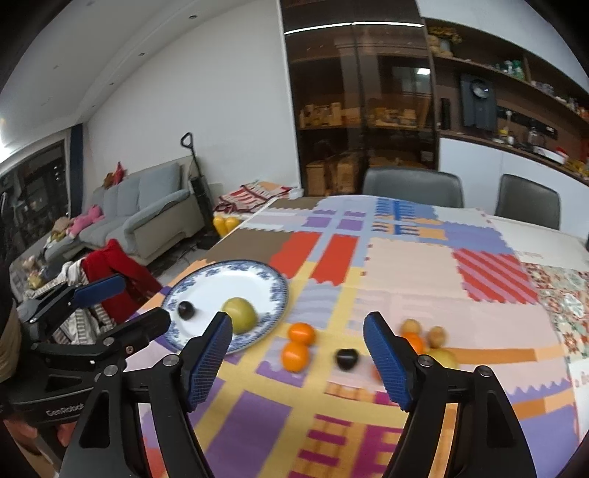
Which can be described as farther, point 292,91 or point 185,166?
point 185,166

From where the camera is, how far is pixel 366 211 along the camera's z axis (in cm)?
62.5

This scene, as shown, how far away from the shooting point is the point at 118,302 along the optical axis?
1.480 ft

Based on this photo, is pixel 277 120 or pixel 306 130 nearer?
pixel 306 130

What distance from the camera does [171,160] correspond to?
6.697ft

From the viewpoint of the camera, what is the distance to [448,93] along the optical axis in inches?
38.27

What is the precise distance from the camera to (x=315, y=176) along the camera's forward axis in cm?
142.5

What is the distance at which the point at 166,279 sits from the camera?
169.4 centimetres

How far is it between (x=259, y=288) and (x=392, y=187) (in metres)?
0.586

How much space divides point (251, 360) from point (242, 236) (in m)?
0.356

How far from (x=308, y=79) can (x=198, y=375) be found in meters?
1.561

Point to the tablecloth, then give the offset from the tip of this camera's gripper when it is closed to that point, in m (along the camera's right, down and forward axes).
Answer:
(405, 265), offset (0.198, -0.015, 0.262)

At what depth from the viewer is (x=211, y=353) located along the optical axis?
0.084 metres

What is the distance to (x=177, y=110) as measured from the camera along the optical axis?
1701 millimetres

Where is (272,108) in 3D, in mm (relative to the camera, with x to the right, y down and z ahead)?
(-200, -1110, 1474)

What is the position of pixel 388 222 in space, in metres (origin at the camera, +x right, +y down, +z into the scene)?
(0.233, -0.082, 0.553)

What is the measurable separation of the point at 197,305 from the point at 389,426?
328 mm

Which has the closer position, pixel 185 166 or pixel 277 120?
pixel 277 120
